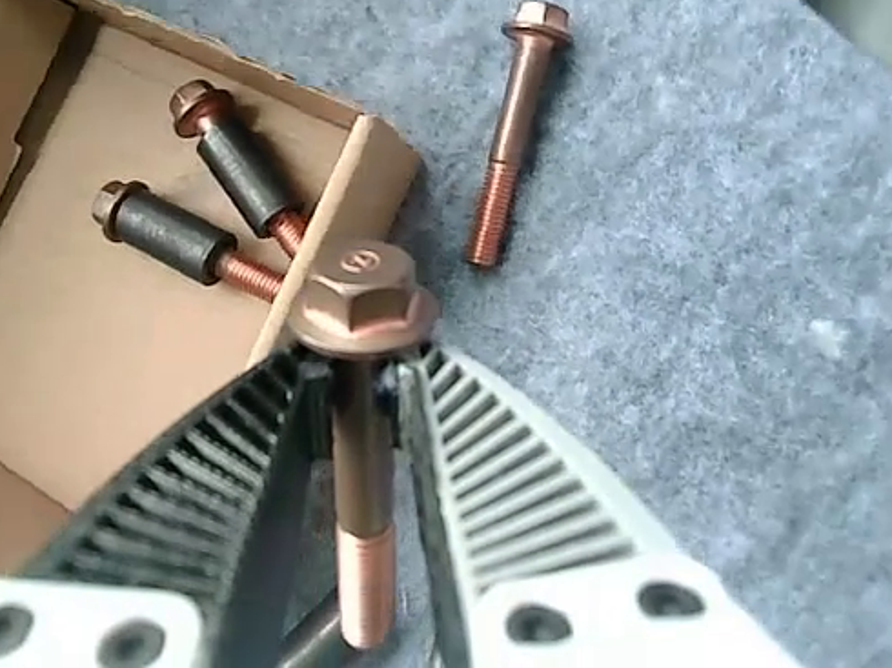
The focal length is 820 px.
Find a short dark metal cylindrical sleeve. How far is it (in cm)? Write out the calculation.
Pixel: (241, 162)
Opposite edges: (226, 190), (272, 157)
Apparent size = √((272 - 226)² + (190 - 157)²) = 57 px
Physical size ≈ 1.7 cm
Depth = focal length × physical size / apparent size = 820 × 1.7 / 57 = 24.5 cm
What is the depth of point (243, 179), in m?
0.24
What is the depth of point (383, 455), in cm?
12.4
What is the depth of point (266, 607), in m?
0.09
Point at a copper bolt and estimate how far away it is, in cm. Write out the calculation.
Pixel: (539, 26)
Opposite edges: (471, 230), (547, 2)
Apparent size = √((547 - 471)² + (230 - 2)²) = 240 px
Physical size ≈ 6.6 cm
Depth = focal length × physical size / apparent size = 820 × 6.6 / 240 = 22.6 cm
